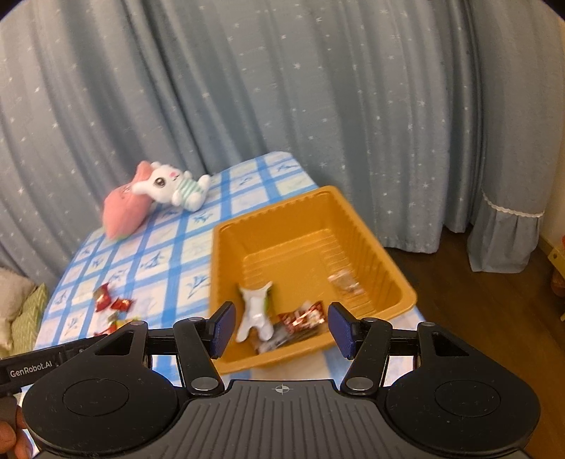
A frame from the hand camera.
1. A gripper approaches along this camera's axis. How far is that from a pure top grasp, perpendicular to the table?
about 55°
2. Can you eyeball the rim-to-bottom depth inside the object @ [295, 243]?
about 6.7cm
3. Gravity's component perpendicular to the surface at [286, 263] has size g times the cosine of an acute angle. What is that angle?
about 1°
